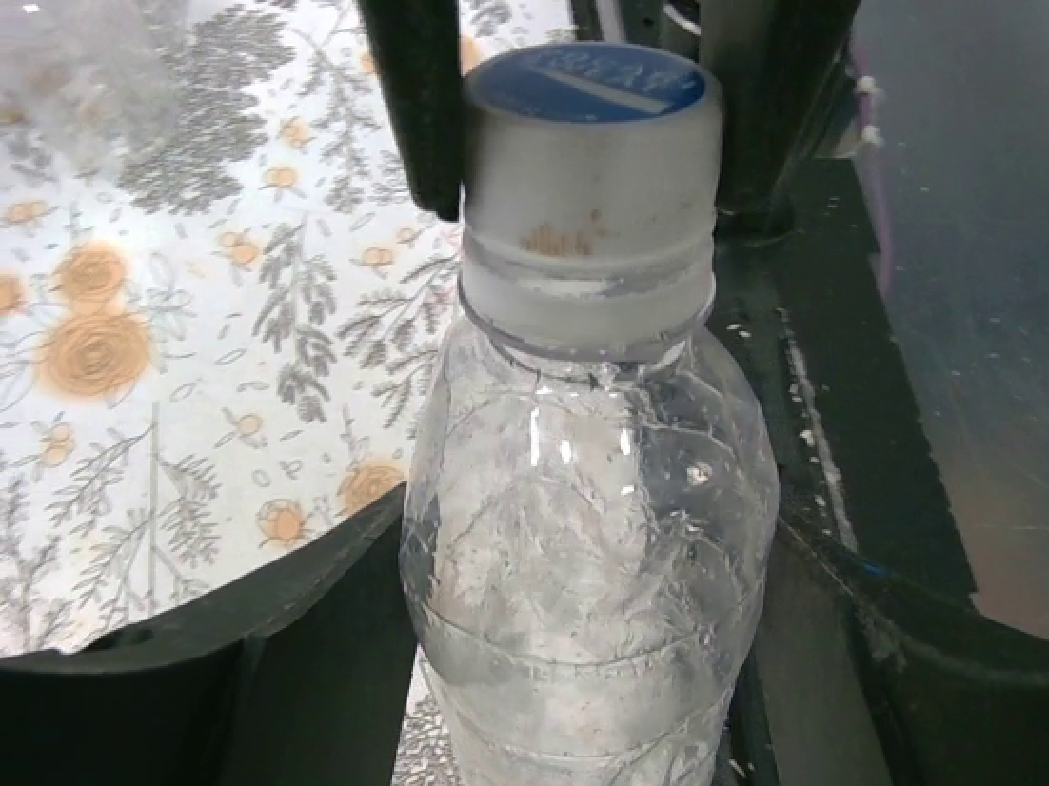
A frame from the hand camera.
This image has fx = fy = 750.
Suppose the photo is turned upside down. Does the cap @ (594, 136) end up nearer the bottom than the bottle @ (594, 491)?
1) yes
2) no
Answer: 1)
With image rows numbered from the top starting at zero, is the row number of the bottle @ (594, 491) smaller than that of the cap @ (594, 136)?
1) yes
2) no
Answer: 2)
